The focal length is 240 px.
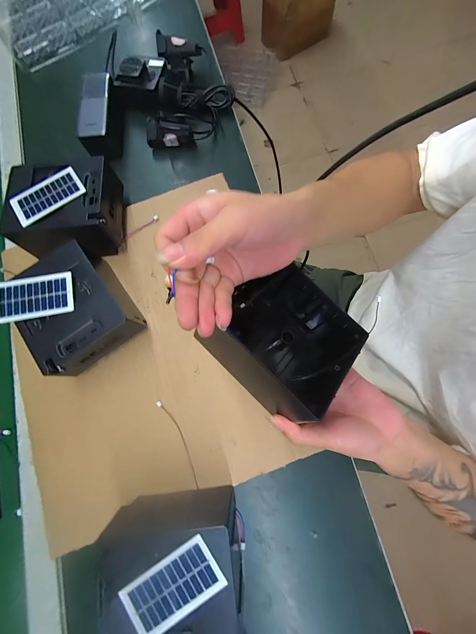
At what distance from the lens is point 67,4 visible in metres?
0.520

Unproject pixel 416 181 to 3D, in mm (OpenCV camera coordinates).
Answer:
(223, -169, 305)

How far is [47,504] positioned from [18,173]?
1.476 ft

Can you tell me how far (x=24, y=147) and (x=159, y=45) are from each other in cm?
30.7

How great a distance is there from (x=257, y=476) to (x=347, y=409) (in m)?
0.152

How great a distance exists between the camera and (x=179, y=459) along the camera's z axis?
325 mm

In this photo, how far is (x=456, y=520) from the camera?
297 mm

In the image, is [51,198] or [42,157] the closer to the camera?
[51,198]

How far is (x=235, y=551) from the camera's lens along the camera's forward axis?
30.0 cm

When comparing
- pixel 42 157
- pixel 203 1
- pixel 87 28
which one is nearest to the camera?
pixel 42 157

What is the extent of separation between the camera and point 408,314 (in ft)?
1.354

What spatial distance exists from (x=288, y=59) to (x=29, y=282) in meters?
1.892

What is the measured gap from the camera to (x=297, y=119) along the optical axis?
1.486 metres

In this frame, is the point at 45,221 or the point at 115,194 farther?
the point at 115,194

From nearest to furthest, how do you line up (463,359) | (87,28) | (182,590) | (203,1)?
1. (182,590)
2. (463,359)
3. (87,28)
4. (203,1)

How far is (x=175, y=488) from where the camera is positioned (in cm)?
31.4

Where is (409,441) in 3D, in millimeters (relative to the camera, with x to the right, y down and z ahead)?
(178, 129, 253)

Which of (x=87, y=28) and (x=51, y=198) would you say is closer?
(x=51, y=198)

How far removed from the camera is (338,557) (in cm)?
30.4

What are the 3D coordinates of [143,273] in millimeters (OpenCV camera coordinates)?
(-149, -69, 385)

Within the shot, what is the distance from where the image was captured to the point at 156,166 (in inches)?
17.59

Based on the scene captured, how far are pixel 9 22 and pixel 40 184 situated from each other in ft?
1.714

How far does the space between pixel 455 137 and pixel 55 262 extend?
1.613ft
